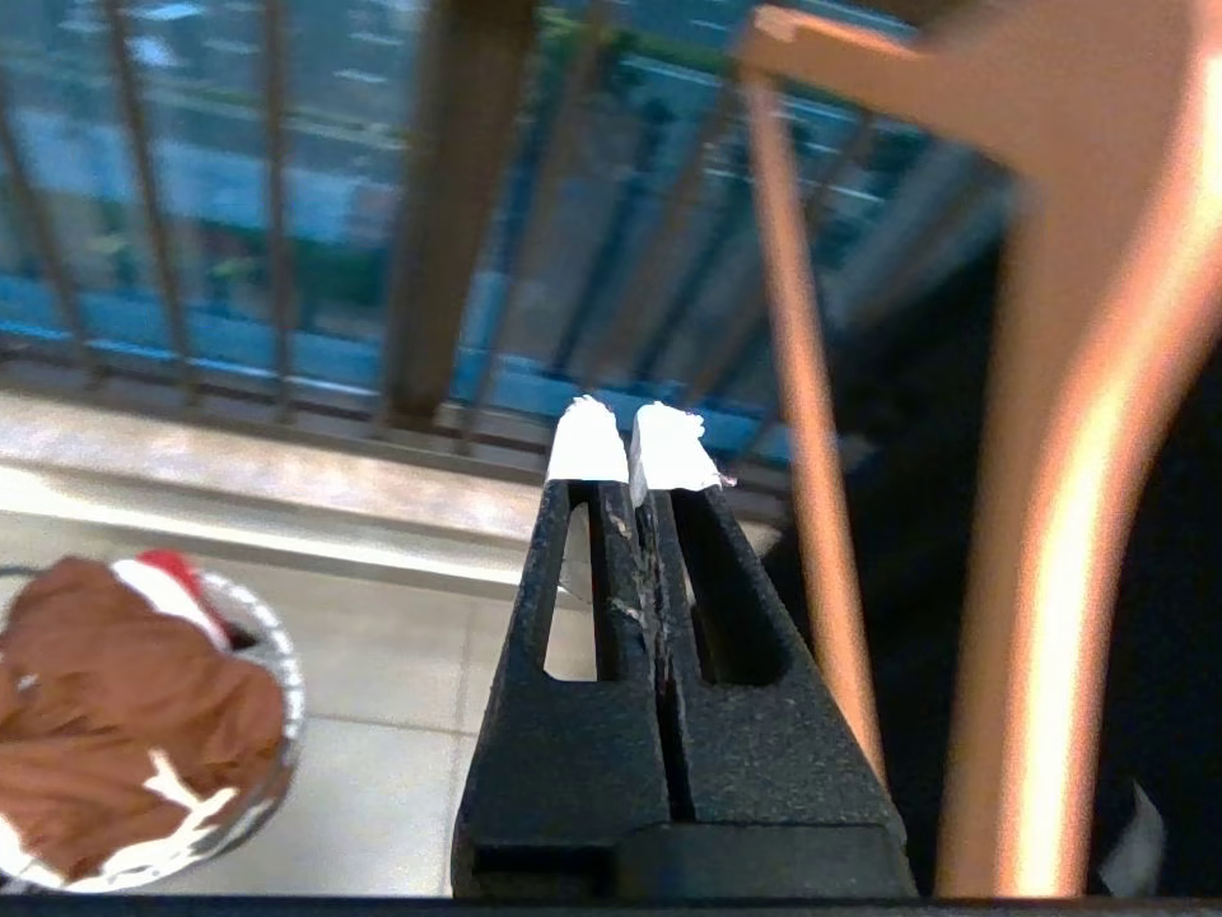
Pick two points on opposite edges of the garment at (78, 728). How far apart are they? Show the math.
True size ≈ 29.8 cm
Edges: (5, 625), (169, 855)
Size in the image = sqrt((169 - 5)^2 + (855 - 625)^2) = 282 px
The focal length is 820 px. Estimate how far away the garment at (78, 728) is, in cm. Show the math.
Depth = focal length * true size / size in the image = 820 * 29.8 / 282 = 86.7 cm
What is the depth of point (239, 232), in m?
0.913
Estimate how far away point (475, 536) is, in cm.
121.0
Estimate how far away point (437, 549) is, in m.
1.347
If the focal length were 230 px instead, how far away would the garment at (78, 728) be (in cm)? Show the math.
Depth = focal length * true size / size in the image = 230 * 29.8 / 282 = 24.3 cm
